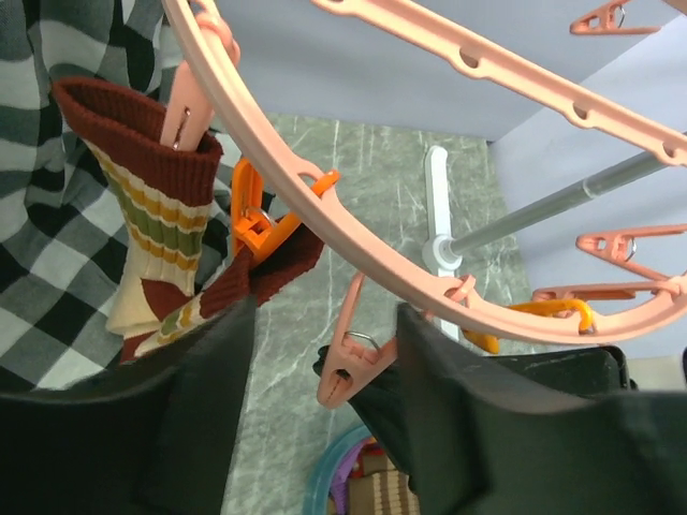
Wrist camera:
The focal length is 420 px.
Is the spot at pixel column 407, row 173 or is the spot at pixel column 59, row 140 the farther one from the camera?
The spot at pixel column 407, row 173.
Is the spot at pixel column 398, row 165 or is the spot at pixel column 43, row 241 the farther one from the camera?
The spot at pixel column 398, row 165.
Is the spot at pixel column 283, row 361 or is the spot at pixel column 336, row 238 the farther one from the camera?
The spot at pixel column 283, row 361.
How far does the camera sit from the spot at pixel column 84, row 303? No need to be exact.
~40 cm.
Using depth, how far is the spot at pixel column 336, row 238 from the spot at pixel column 407, row 173? No need to be exact.
~57 cm.
